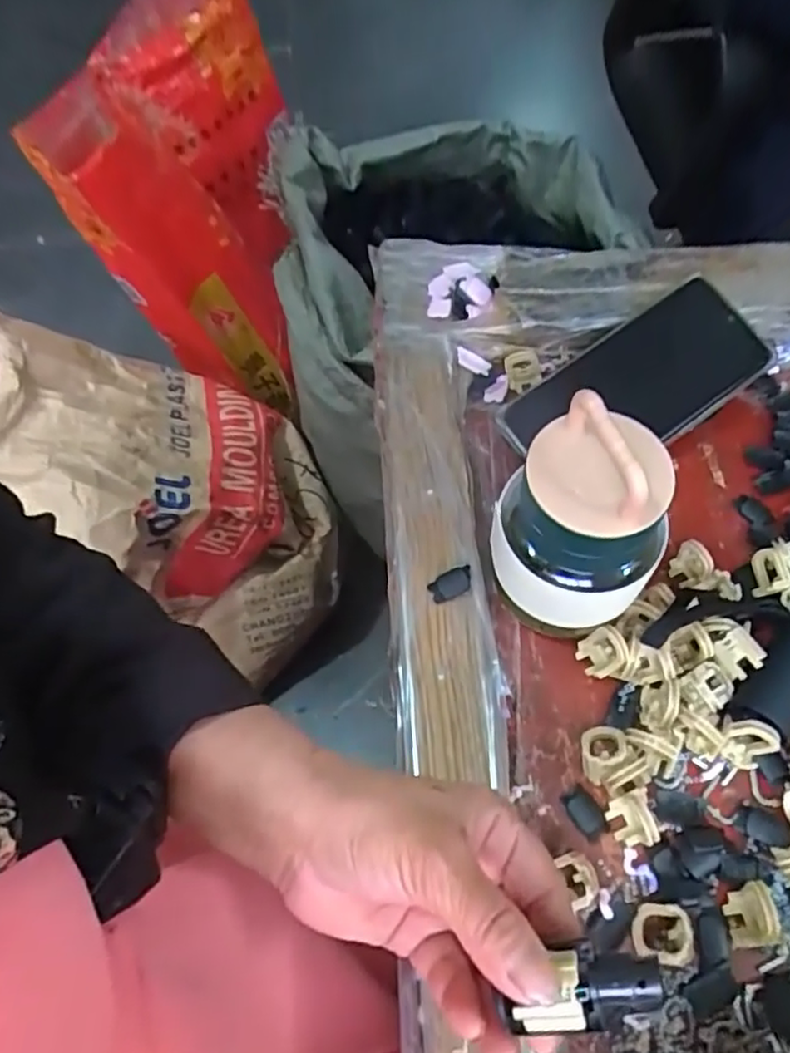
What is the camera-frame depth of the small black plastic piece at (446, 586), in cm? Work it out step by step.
Opposite edges: (427, 590), (471, 569)
True span parallel to the image plane: about 2.5 cm
Apparent span = sqrt((471 - 427)^2 + (590 - 569)^2) = 49 px
Focal length: about 660 px
Depth = focal length * true span / apparent span = 660 * 2.5 / 49 = 33.7 cm
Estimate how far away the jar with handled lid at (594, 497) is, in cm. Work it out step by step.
Opposite edges: (647, 428), (520, 617)
True span parallel to the image plane: about 10.1 cm
Apparent span = sqrt((647 - 520)^2 + (617 - 428)^2) = 228 px
Depth = focal length * true span / apparent span = 660 * 10.1 / 228 = 29.2 cm
